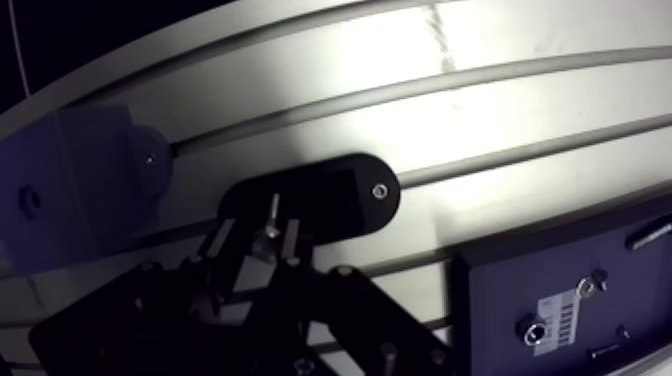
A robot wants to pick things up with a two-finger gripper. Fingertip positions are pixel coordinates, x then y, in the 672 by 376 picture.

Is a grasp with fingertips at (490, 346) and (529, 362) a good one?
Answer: No

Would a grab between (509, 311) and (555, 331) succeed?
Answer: Yes

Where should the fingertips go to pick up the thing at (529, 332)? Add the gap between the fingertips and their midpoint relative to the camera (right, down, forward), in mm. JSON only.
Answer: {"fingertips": [[506, 347], [552, 306]], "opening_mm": 43, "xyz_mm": [136, 88, 227]}

